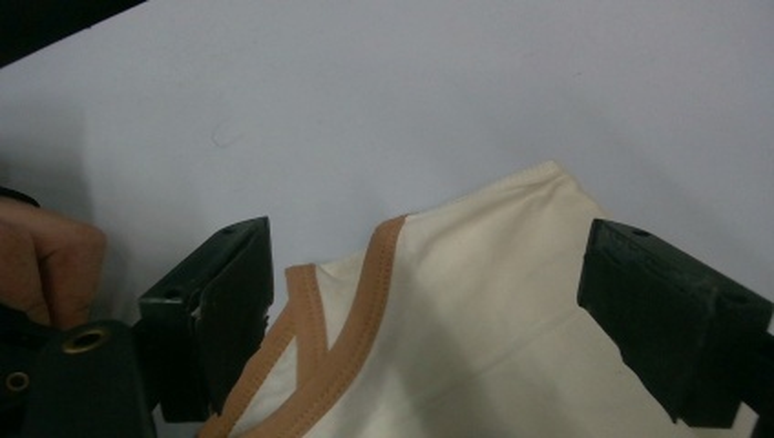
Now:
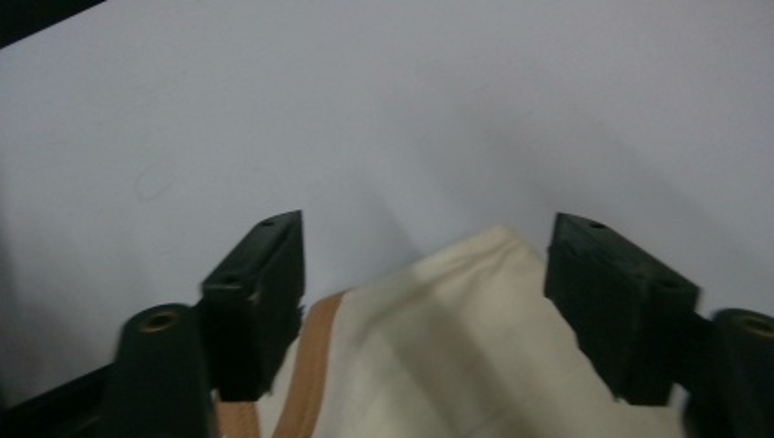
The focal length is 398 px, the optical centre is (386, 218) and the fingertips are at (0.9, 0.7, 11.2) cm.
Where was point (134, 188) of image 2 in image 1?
[211, 137]
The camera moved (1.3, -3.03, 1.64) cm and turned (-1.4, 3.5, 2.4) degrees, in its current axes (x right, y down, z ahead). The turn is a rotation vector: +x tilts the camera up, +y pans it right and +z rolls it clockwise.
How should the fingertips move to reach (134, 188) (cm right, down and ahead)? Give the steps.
Match in image 1: (211, 137)
Lens distortion: small
With the camera's turn undone = (211, 137) rotated by (1.4, -3.5, -2.4) degrees = (177, 132)
Parallax in y = 132 − 188 = -56 px
Pixels from centre = 132 − 218 = -86 px
Depth = (focal length × move down − pixels from centre × move ahead) / parallax = (398 × (-3.03) − (-86) × 1.64) / (-56) = (-1205.94 − (-141.04)) / (-56) = -1064.9 / (-56) = 19.0 cm
Right of the camera = (x − centre x) × depth / focal length = (134 − 386) × 19.0 / 398 = -12.0 cm
Down from the camera = (y − centre y) × depth / focal length = (188 − 218) × 19.0 / 398 = -1.4 cm
From the fingertips = (right, down, depth) − fingertips = (-12.0, -1.4, 19.0) − (0.9, 0.7, 11.2) = (-12.9, -2.1, 7.8) cm
Between the fingers? no
